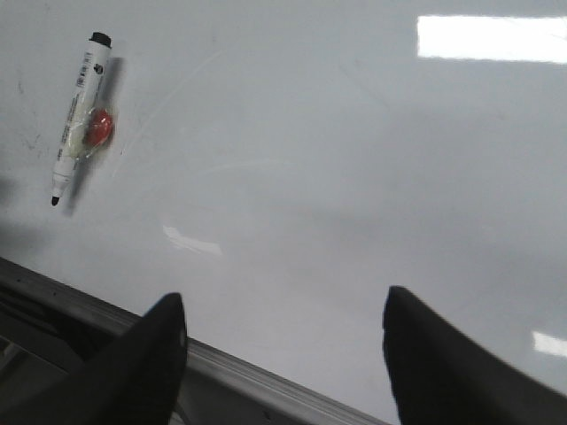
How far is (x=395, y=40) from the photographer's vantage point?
10.30 inches

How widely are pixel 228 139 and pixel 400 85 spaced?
0.387 feet

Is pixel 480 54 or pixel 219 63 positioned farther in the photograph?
pixel 219 63

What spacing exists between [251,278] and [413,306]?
0.205m

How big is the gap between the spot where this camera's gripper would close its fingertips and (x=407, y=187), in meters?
0.164

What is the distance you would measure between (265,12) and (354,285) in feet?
0.620

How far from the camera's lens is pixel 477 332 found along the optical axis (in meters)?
0.245

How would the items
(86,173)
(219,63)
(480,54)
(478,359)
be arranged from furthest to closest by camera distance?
1. (86,173)
2. (219,63)
3. (480,54)
4. (478,359)

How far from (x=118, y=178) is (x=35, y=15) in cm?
17.4

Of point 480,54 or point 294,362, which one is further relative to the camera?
point 294,362

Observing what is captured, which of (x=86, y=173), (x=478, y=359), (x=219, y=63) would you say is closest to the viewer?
(x=478, y=359)

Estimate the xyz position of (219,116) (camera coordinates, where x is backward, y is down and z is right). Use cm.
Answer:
(-30.2, -6.0, -4.7)

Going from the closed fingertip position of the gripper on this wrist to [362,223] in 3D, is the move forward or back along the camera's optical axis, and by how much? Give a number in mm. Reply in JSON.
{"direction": "forward", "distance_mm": 151}

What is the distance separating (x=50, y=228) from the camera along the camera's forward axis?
356mm

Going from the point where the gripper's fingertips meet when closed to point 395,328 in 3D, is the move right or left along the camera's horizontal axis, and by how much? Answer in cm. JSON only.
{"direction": "right", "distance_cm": 2.5}

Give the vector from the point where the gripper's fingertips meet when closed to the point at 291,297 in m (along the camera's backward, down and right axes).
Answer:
(-0.167, 0.030, 0.002)

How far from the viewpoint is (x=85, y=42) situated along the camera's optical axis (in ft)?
1.159

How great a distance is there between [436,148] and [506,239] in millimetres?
63

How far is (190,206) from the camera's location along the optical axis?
0.312 meters

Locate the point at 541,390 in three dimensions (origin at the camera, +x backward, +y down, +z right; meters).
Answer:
(-0.069, 0.029, 0.040)

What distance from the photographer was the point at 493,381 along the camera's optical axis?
0.071 m

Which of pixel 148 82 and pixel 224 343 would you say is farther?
pixel 148 82

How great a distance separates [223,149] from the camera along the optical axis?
0.300 meters

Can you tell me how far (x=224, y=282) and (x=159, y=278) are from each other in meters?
0.053

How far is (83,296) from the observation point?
337 mm

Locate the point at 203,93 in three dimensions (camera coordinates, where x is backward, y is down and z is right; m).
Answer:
(-0.308, -0.078, -0.059)

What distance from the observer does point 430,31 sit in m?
0.255
